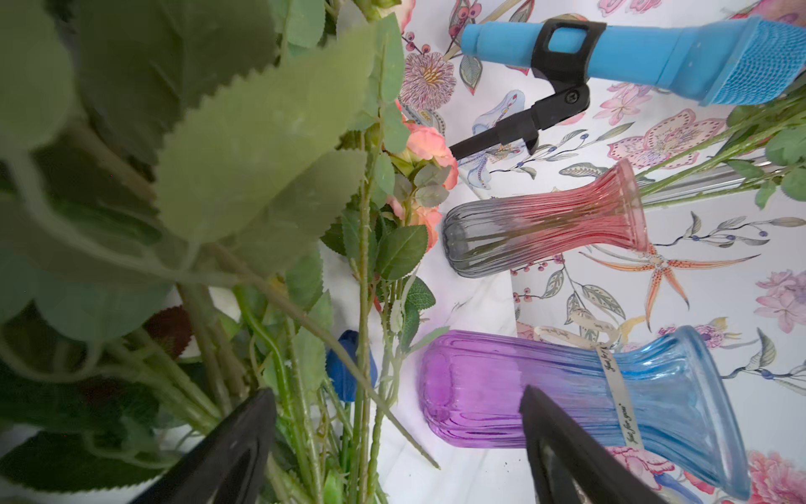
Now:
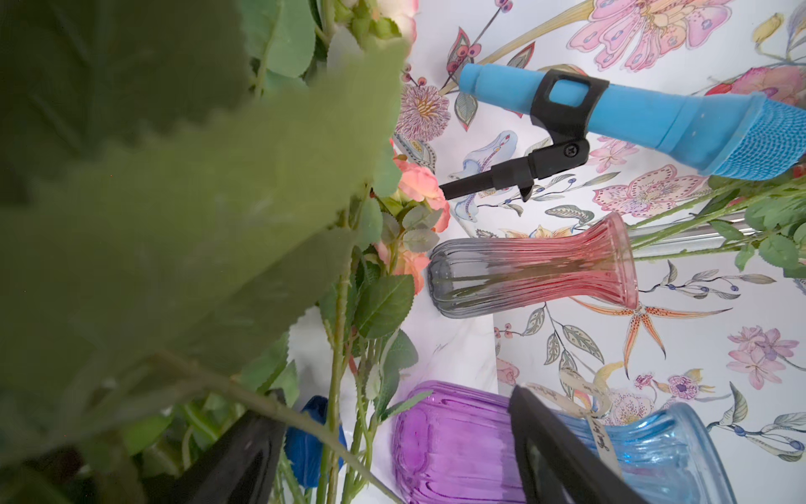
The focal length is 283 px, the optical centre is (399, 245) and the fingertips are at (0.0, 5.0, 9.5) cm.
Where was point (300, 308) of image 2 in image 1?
[329, 217]
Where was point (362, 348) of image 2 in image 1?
[385, 291]
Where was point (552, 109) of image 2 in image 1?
[552, 58]
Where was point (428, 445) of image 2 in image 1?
[451, 380]
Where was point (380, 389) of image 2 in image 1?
[402, 324]
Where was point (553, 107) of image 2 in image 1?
[552, 56]
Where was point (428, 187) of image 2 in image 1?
[436, 146]
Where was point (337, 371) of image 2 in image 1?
[364, 307]
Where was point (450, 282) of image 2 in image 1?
[464, 243]
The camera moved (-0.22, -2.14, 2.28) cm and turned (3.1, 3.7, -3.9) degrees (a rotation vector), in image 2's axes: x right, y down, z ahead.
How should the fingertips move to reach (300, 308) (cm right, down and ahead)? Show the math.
Same point in image 1: (329, 217)
Lens distortion: small, but non-square pixels can throw off triangulation
Depth ~ 7.0 cm
Right of the camera = (x - centre x) * depth / focal length = (300 - 399) * 7.0 / 283 = -2.4 cm
Down from the camera = (y - centre y) * depth / focal length = (308 - 245) * 7.0 / 283 = 1.6 cm
Offset = (right, down, depth) - fingertips = (-2.4, 1.6, 7.0) - (0.0, 5.0, 9.5) = (-2.4, -3.4, -2.5) cm
Would closing now pinch that exact spot? no
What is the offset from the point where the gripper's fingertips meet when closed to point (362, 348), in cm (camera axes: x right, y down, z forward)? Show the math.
Same point in image 1: (385, 291)
Lens distortion: small, but non-square pixels can throw off triangulation
Depth ~ 17.4 cm
Right of the camera ~ -2.3 cm
Down from the camera ~ 5.9 cm
Offset = (right, down, depth) - fingertips = (-2.3, 5.9, 17.4) - (0.0, 5.0, 9.5) = (-2.3, 0.9, 7.9) cm
Would closing now pinch that exact spot? no
